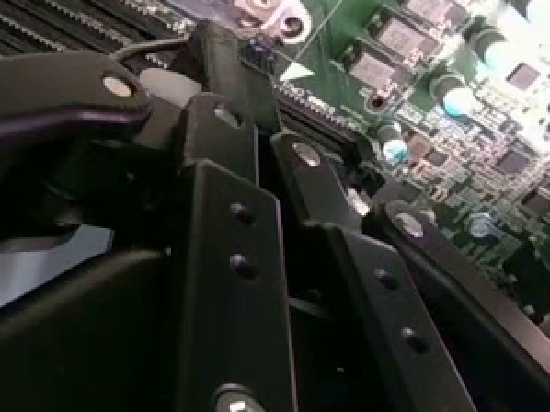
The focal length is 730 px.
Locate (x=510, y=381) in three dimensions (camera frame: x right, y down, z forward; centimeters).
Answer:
(3.1, 2.3, 10.6)

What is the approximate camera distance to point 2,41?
17.1 centimetres

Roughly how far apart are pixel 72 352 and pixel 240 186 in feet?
0.12

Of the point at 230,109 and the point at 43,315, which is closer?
the point at 43,315

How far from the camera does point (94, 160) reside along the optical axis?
0.341ft

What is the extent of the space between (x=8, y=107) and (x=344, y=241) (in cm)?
4.9

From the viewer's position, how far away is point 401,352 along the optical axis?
0.285 feet

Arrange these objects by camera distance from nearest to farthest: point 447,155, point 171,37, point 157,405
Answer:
1. point 157,405
2. point 171,37
3. point 447,155

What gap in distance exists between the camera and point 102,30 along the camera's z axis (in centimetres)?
17.2

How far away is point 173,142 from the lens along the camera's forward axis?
11.4 centimetres

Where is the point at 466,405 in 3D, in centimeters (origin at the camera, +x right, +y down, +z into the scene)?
(2.0, 2.1, 8.5)

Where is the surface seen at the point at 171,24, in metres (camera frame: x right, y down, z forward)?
(-0.025, -0.045, 0.174)

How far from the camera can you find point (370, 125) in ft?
0.65

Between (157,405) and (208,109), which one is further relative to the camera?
(208,109)

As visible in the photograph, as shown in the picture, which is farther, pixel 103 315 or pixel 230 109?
pixel 230 109

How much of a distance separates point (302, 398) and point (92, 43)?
119 mm

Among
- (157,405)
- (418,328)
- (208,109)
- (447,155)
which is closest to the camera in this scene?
(157,405)

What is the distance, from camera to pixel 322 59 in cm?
18.5

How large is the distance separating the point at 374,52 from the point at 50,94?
0.10 meters

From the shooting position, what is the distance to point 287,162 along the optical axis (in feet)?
0.40

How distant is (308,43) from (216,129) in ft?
0.25

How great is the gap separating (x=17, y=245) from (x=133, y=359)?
40mm

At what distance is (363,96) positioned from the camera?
0.633ft
